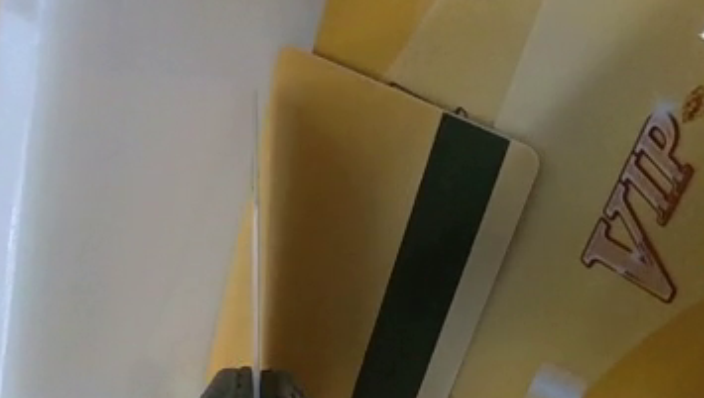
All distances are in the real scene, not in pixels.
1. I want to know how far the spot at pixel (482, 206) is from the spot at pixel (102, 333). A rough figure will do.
3 in.
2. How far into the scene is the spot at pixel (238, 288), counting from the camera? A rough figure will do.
7 in.
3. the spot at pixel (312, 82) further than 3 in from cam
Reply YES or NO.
YES.
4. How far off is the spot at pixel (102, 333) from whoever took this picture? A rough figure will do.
6 in.
